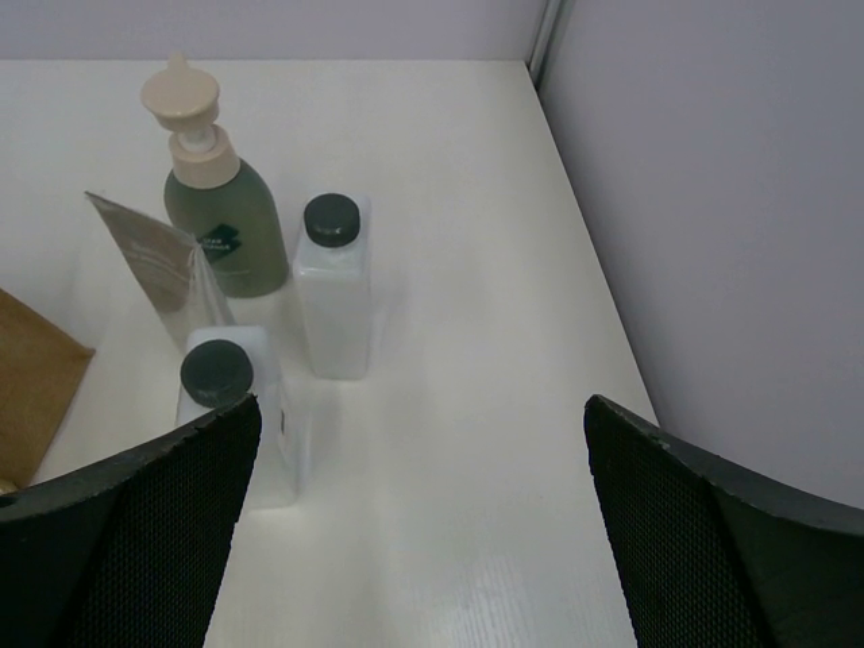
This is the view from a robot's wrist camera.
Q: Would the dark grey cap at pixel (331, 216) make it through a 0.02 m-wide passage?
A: no
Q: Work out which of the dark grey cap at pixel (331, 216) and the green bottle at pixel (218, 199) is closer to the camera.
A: dark grey cap
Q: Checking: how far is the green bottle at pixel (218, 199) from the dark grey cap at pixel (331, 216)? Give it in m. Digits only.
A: 0.117
